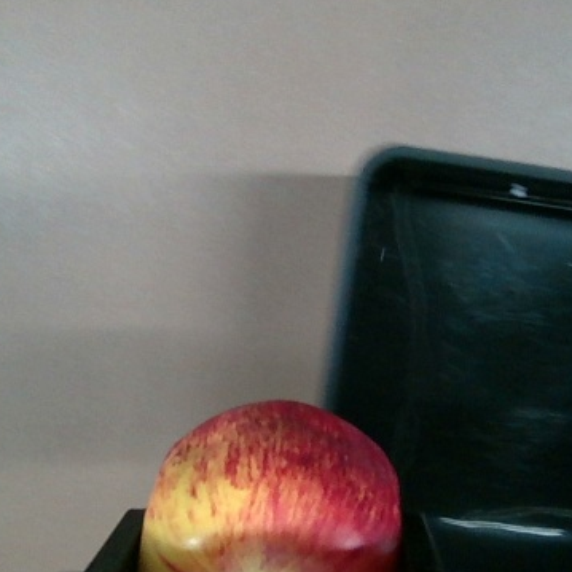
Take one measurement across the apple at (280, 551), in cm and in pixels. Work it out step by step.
True size ≈ 5.7 cm
Opposite edges: (141, 551), (399, 551)
Apparent size = 399 - 141 = 258 px
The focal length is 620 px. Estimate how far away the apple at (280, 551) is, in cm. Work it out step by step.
Depth = focal length · true size / apparent size = 620 · 5.7 / 258 = 13.7 cm
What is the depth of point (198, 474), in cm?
13.8
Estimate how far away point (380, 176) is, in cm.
21.9
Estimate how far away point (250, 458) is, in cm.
13.9
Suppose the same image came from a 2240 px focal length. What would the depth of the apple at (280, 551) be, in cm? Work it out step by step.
Depth = focal length · true size / apparent size = 2240 · 5.7 / 258 = 49.5 cm
